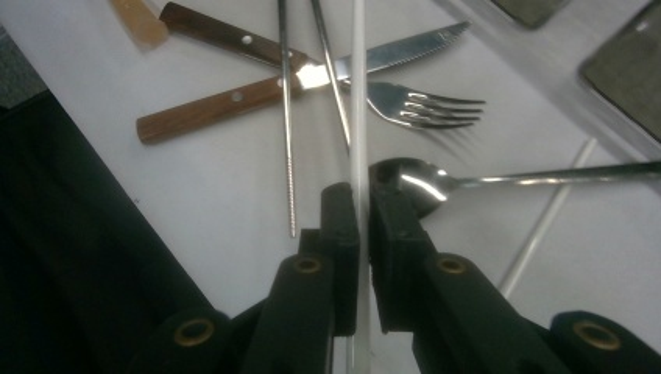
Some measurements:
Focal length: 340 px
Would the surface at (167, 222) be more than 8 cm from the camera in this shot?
Yep.
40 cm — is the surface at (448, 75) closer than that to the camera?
Yep.
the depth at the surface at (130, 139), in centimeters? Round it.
The camera is 20 cm from the surface at (130, 139).
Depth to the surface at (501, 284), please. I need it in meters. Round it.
I'd estimate 0.18 m.
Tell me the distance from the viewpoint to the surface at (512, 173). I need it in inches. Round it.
Close to 7 in.
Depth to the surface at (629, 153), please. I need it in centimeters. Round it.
I'd say 19 cm.
